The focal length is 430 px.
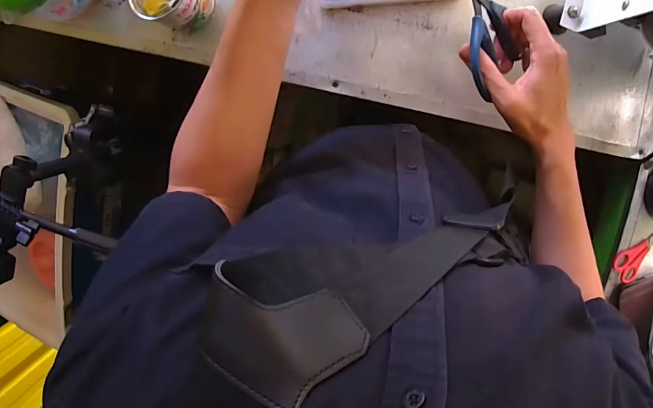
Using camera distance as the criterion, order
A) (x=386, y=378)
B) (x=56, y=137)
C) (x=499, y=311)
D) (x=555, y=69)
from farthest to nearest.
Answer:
(x=56, y=137) > (x=555, y=69) > (x=499, y=311) > (x=386, y=378)

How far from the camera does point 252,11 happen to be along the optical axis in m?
0.323

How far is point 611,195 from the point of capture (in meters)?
0.576

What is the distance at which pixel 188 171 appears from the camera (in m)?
0.388

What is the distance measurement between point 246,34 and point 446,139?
83.6 centimetres

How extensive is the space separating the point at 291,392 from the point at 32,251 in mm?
819

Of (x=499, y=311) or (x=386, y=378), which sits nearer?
(x=386, y=378)

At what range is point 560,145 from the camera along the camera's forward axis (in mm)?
378

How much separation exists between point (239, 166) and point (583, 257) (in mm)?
361

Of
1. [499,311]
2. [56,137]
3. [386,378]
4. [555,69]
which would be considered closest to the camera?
[386,378]

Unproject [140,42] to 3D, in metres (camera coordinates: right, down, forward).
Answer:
(-0.249, -0.195, 0.500)

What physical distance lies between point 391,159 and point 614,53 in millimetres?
354

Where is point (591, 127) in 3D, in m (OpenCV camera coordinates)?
(0.347, -0.087, 0.484)

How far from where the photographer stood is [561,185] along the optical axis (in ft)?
1.268

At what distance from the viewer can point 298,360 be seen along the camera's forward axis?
203 mm

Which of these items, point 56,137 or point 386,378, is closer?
point 386,378

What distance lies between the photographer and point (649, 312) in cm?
51.3

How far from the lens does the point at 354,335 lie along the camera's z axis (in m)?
0.220

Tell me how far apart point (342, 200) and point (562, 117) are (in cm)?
23.3

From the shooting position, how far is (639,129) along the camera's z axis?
47.9 cm

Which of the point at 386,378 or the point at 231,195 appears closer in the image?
the point at 386,378

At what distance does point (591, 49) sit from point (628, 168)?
19.2 cm

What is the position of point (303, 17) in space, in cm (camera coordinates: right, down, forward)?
(-2.4, -17.1, 37.3)
